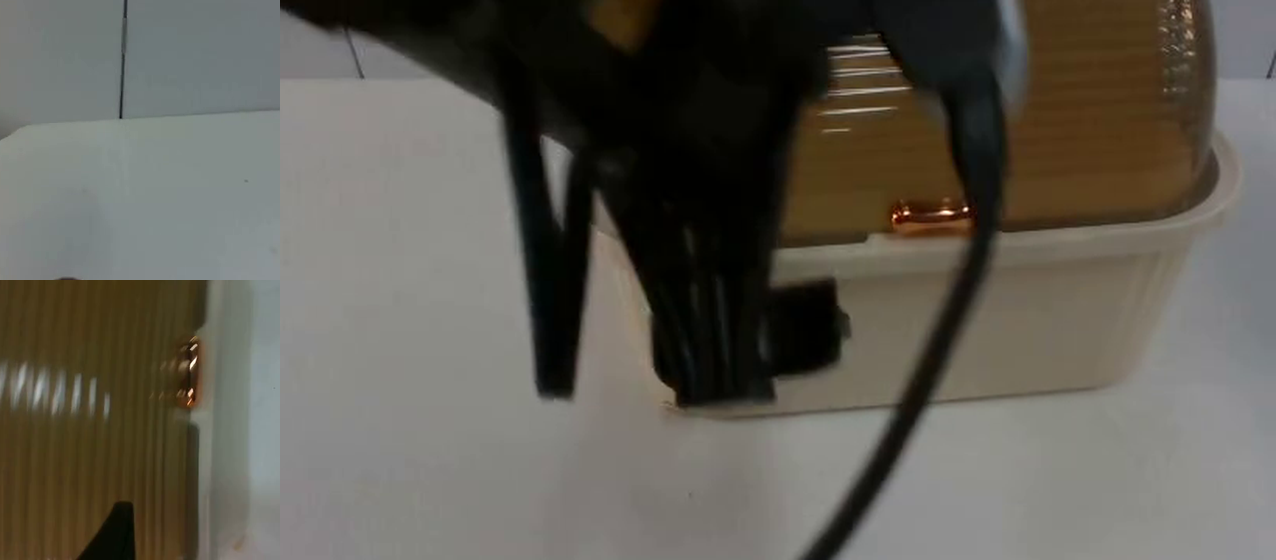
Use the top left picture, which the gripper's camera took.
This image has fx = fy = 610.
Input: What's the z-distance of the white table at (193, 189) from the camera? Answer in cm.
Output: Approx. 67.1 cm
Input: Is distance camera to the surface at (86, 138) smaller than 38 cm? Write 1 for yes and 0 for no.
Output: 0
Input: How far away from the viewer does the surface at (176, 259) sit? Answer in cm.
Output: Approx. 60.1 cm
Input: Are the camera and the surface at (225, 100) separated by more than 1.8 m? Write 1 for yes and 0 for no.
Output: 0
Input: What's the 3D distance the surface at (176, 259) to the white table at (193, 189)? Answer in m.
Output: Approx. 0.097 m
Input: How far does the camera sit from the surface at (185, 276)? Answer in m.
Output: Approx. 0.587 m
